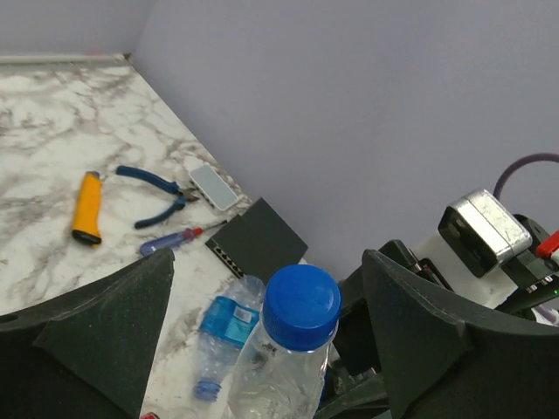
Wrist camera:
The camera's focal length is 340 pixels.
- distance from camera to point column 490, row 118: 57.1 centimetres
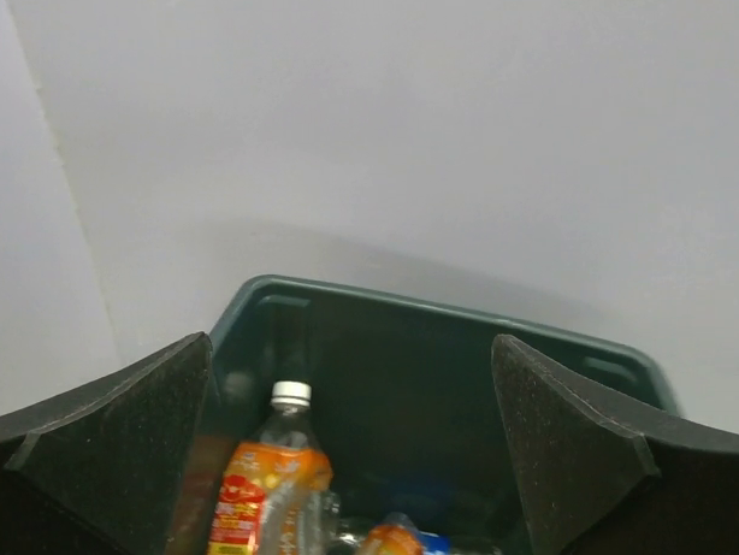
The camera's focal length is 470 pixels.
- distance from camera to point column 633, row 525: 6.9 centimetres
